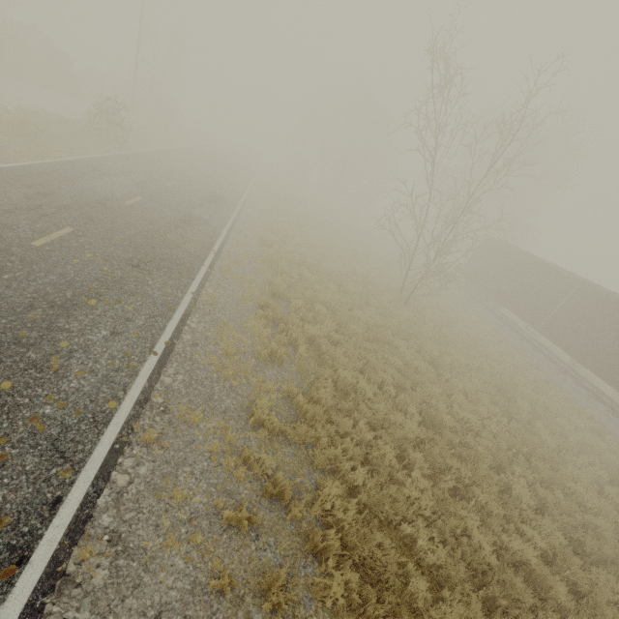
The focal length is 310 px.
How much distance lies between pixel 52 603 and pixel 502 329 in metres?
24.6

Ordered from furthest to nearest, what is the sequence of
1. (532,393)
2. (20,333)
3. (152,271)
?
1. (532,393)
2. (152,271)
3. (20,333)

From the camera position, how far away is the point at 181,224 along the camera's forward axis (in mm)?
12617

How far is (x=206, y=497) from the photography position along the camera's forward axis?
15.1 ft

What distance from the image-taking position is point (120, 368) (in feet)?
18.6

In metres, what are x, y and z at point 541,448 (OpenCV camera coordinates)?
(7.19, 4.31, 9.60)

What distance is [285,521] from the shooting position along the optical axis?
191 inches

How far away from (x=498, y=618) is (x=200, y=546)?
5048 millimetres

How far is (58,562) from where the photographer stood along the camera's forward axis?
3.36 meters

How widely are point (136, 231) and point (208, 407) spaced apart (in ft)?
24.0

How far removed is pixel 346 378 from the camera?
8.41 m

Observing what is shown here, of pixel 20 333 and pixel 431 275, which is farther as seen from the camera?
pixel 431 275

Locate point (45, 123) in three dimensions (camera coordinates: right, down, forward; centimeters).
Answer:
(-1377, -973, 1617)

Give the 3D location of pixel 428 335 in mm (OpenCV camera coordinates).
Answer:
(5632, 1209, 14594)

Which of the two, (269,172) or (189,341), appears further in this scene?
(269,172)

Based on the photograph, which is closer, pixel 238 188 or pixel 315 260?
pixel 315 260

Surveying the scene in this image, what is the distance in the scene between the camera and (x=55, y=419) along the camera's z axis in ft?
14.6

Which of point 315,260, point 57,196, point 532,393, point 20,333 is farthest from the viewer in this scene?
point 315,260

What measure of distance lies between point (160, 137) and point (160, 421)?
3159 centimetres

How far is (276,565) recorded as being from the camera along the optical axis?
4.30 m

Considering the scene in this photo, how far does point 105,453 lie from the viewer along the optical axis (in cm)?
441

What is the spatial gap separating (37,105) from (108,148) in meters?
8.66

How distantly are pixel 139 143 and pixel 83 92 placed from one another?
1602 centimetres
